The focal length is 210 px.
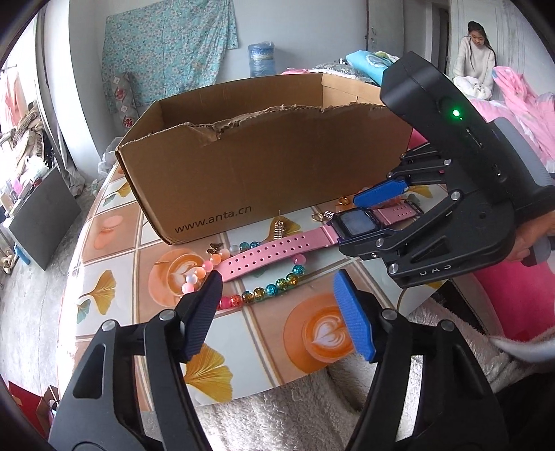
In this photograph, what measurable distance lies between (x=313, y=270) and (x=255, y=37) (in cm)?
227.5

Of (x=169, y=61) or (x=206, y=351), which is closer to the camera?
(x=206, y=351)

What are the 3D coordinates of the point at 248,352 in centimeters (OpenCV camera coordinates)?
(-2.1, 9.1, 12.7)

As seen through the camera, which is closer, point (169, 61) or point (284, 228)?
point (284, 228)

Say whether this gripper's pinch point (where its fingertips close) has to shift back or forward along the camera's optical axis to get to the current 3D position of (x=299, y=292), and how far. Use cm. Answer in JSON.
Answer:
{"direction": "forward", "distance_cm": 3.0}

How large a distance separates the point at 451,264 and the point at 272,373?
128mm

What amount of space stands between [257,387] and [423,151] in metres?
0.228

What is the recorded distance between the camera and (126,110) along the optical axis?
52.80 inches

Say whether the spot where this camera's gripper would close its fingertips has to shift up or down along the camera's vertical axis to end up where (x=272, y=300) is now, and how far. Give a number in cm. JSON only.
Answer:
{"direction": "down", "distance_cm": 2.6}

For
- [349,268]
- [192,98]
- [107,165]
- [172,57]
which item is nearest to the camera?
[349,268]

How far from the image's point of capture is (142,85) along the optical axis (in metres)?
1.400

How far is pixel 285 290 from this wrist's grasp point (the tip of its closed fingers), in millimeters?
38

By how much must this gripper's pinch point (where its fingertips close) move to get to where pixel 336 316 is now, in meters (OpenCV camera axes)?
(0.044, 0.036, 0.013)

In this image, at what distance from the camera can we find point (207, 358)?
12.3 centimetres

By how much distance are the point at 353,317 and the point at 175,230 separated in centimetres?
16.9

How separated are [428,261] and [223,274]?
150 mm

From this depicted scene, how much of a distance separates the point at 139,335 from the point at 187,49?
223.2cm

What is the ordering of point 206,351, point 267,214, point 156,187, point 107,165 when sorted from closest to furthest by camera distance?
point 206,351 → point 156,187 → point 267,214 → point 107,165

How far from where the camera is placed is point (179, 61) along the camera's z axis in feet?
4.629

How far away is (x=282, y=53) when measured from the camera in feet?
5.554

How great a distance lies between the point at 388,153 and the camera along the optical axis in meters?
0.225

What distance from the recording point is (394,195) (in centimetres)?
17.4

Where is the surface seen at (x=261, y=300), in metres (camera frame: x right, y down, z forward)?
(-0.014, 0.062, 0.157)

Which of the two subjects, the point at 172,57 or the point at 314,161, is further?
the point at 172,57

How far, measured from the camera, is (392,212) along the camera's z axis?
20.7 centimetres

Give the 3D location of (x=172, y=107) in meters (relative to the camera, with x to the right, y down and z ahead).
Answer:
(-0.172, -0.185, 0.279)

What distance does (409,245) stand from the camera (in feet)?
0.384
